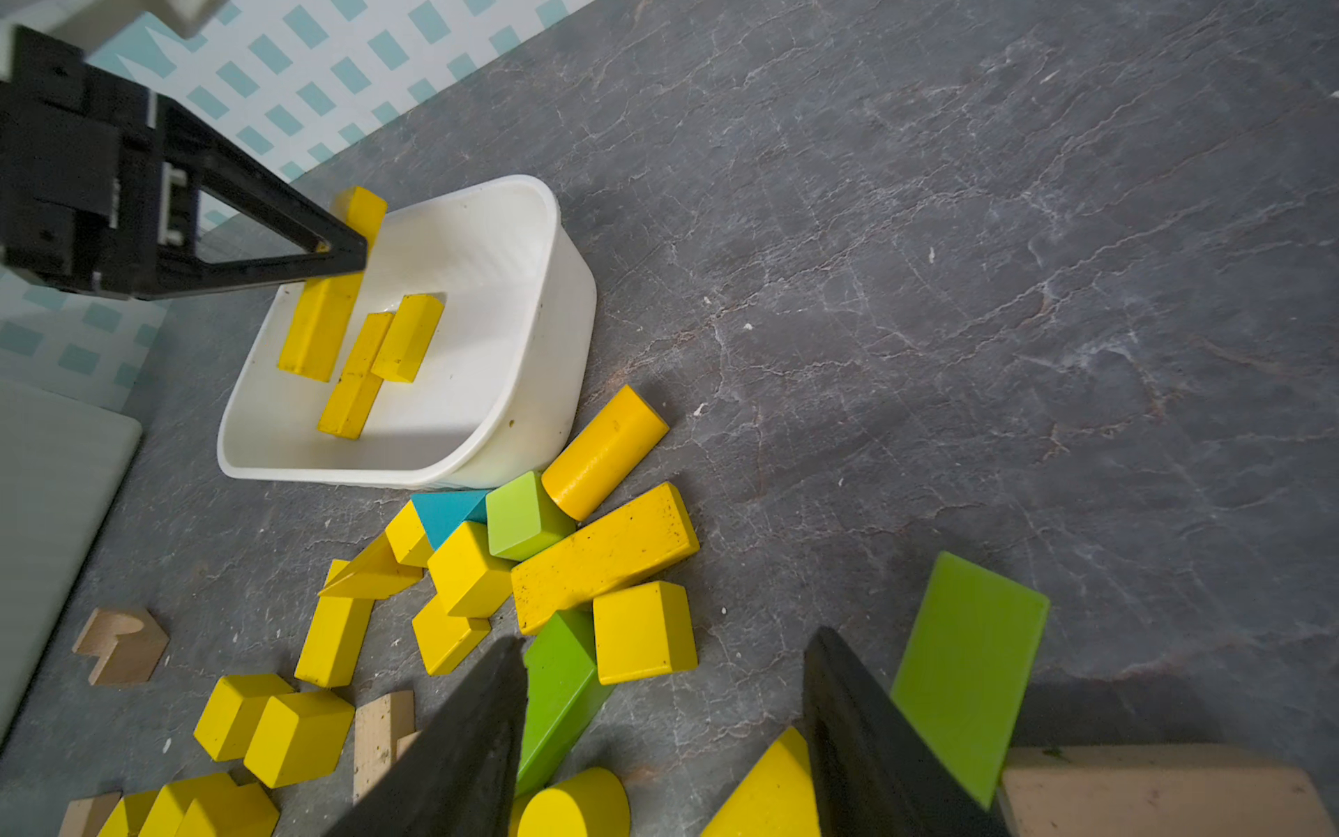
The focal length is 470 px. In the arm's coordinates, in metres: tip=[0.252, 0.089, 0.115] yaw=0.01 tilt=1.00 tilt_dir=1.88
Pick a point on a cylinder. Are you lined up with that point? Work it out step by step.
Cylinder: pixel (603, 449)
Going straight down, the gripper lands at: (774, 668)
Error right in the image ≈ -0.065 m
Error up in the image ≈ 0.085 m
Image right, in the arm's axes = (cos(yaw), sin(yaw)) = (cos(0.01), sin(0.01)) = (1.000, 0.010)
Image up, in the arm's axes = (-sin(yaw), cos(yaw)) = (-0.010, 1.000)
Move = error right × image right + error up × image up = -0.065 × (1.000, 0.010) + 0.085 × (-0.010, 1.000) = (-0.066, 0.084) m
Target = tip + move = (0.252, 0.089) + (-0.066, 0.084) = (0.186, 0.173) m
Distance to move = √((-0.066)² + 0.084²) = 0.107 m
Lined up (within 0.02 m)? 0.107 ≥ 0.02, so no
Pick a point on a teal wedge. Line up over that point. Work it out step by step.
Teal wedge: pixel (449, 508)
Going straight down, the gripper lands at: (774, 668)
Error right in the image ≈ -0.154 m
Error up in the image ≈ 0.068 m
Image right, in the arm's axes = (cos(yaw), sin(yaw)) = (cos(0.01), sin(0.01)) = (1.000, 0.010)
Image up, in the arm's axes = (-sin(yaw), cos(yaw)) = (-0.010, 1.000)
Move = error right × image right + error up × image up = -0.154 × (1.000, 0.010) + 0.068 × (-0.010, 1.000) = (-0.155, 0.066) m
Target = tip + move = (0.252, 0.089) + (-0.155, 0.066) = (0.097, 0.155) m
Distance to move = √((-0.155)² + 0.066²) = 0.168 m
Lined up already (within 0.02 m)? 0.168 ≥ 0.02, so no
